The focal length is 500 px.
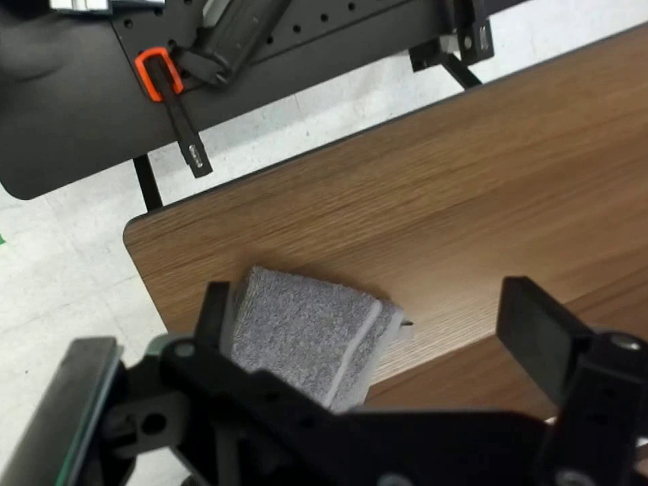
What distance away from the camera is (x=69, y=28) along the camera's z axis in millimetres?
374

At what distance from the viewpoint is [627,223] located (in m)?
0.592

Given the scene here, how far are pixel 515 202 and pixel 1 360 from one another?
1178 millimetres

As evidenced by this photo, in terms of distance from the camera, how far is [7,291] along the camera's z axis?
3.547 feet

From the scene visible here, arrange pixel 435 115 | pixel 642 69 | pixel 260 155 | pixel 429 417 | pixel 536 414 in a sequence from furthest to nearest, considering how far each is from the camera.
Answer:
pixel 260 155
pixel 536 414
pixel 642 69
pixel 435 115
pixel 429 417

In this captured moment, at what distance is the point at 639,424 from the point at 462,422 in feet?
0.094

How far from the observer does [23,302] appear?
3.603 feet

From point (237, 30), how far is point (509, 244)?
0.364 metres

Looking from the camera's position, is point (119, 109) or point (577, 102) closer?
point (119, 109)

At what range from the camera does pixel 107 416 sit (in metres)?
0.093

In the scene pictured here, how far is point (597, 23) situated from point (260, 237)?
1137 millimetres

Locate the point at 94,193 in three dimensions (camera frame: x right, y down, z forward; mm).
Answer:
(-509, -110, 1063)

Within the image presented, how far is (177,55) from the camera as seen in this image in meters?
0.363

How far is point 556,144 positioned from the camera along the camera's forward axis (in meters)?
0.531

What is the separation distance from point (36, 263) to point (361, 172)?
916 millimetres

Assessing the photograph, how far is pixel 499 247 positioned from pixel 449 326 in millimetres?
105

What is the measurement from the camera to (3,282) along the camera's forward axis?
3.522 ft

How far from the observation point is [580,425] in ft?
0.280

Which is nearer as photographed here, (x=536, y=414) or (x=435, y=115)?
(x=435, y=115)

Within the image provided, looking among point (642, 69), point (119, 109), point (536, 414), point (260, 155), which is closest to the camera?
point (119, 109)

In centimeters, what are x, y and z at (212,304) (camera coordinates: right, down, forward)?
(-3.1, 1.7, 13.6)

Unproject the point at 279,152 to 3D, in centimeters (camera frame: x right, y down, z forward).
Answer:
(-10.6, -21.2, 114.9)

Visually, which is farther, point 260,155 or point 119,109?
point 260,155
